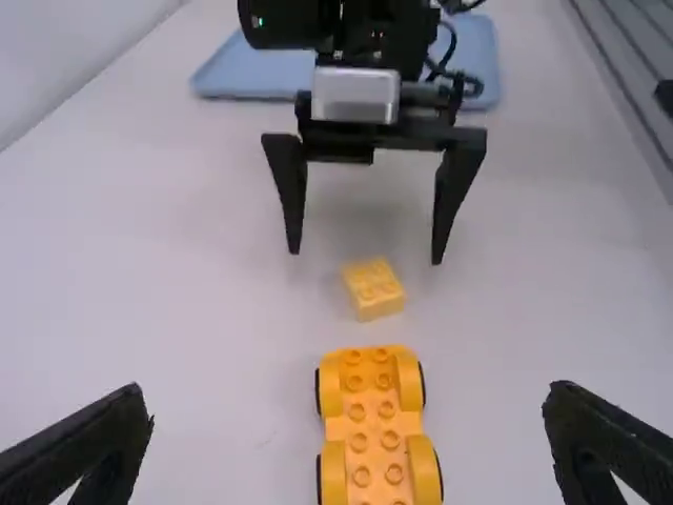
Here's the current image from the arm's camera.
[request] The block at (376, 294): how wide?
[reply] approximately 35 mm
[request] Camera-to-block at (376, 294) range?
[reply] approximately 281 mm
